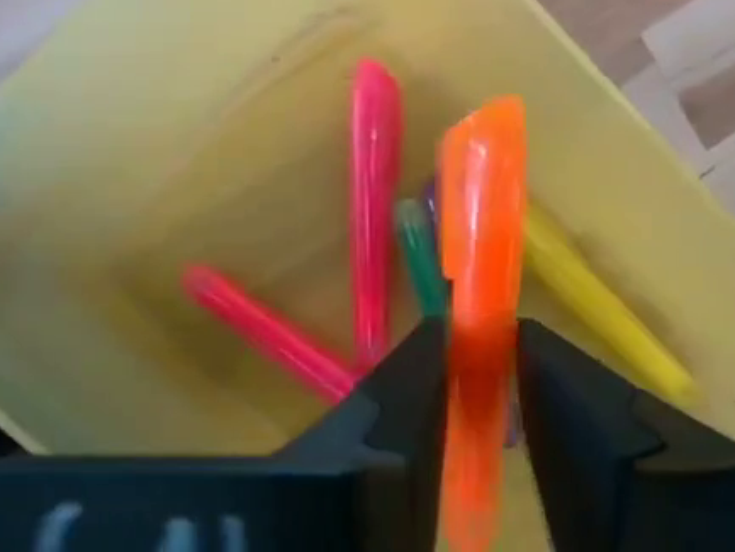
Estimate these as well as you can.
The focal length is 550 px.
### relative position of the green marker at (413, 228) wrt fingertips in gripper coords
1.8 cm left, 0.6 cm up and 6.1 cm forward.

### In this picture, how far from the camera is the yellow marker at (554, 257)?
17.3 cm from the camera.

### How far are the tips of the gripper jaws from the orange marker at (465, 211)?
approx 2.9 cm

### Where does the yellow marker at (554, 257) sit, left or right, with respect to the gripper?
Easy: right.

